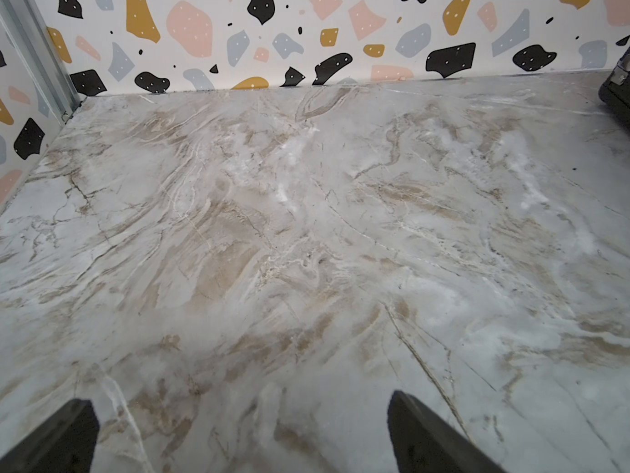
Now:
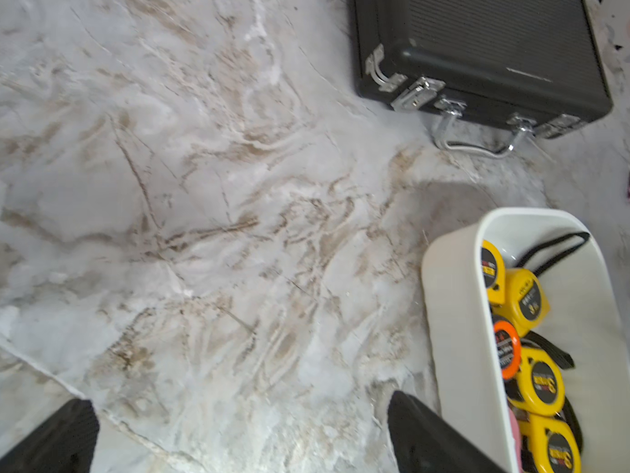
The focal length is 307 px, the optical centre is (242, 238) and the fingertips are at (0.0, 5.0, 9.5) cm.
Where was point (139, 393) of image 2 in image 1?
out of view
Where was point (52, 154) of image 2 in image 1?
[327, 351]
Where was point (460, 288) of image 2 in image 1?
out of view
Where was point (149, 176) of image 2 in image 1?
[453, 385]
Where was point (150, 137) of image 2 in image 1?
[439, 329]
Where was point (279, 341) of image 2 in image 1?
out of view
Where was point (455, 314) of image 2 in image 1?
out of view
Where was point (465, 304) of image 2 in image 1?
out of view
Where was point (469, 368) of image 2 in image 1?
out of view
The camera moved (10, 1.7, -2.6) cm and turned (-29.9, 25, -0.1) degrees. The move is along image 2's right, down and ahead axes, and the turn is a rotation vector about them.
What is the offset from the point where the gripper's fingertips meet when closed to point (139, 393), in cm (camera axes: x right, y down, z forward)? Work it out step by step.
Match in image 1: out of view, so can't triangulate
Depth by eye ≈ 20.8 cm
Right of the camera ≈ -7.0 cm
Down from the camera ≈ 9.8 cm
From the fingertips = (right, down, depth) − fingertips = (-7.0, 9.8, 20.8) − (0.0, 5.0, 9.5) = (-7.0, 4.8, 11.3) cm
Between the fingers? no
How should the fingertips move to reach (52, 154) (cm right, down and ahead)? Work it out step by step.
Match in image 1: (327, 351)
Lens distortion: small
With the camera's turn undone = (327, 351) rotated by (29.9, -25, 0.1) degrees = (187, 182)
Disparity in x = 187 − 52 = 135 px
Pixels from centre = 187 − 242 = -55 px
Depth = (focal length × move right − pixels from centre × move ahead) ÷ disparity = (307 × 10 − (-55) × (-2.6)) ÷ 135 = (3070 − 143) ÷ 135 = 2927 ÷ 135 = 21.7 cm
Right of the camera ≈ -13.4 cm
Down from the camera ≈ -5.6 cm
From the fingertips = (right, down, depth) − fingertips = (-13.4, -5.6, 21.7) − (0.0, 5.0, 9.5) = (-13.4, -10.6, 12.2) cm
Between the fingers? no
